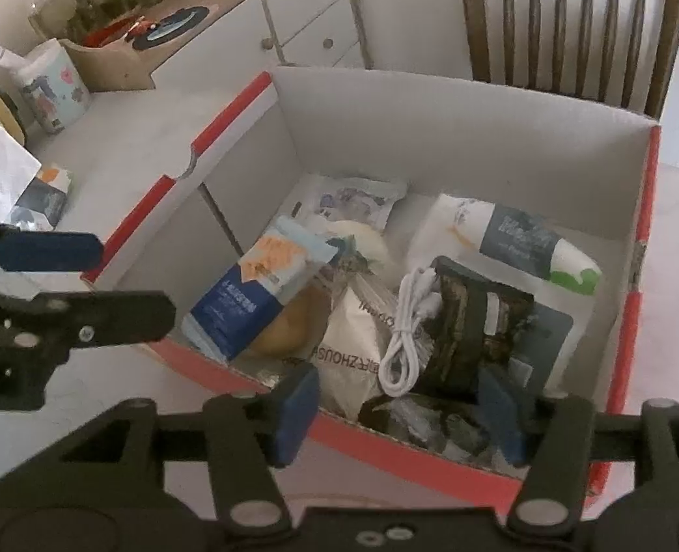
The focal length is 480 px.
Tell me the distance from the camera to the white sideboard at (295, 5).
I'd estimate 856 mm.

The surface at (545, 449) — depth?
Approximately 70 mm.

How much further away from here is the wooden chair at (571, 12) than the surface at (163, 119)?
The wooden chair at (571, 12) is farther by 229 mm.

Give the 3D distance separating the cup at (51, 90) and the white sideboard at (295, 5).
Estimated: 504 mm.

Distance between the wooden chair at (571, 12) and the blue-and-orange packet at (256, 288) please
Close to 903 mm.

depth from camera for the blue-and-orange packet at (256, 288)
Approximately 274 mm.

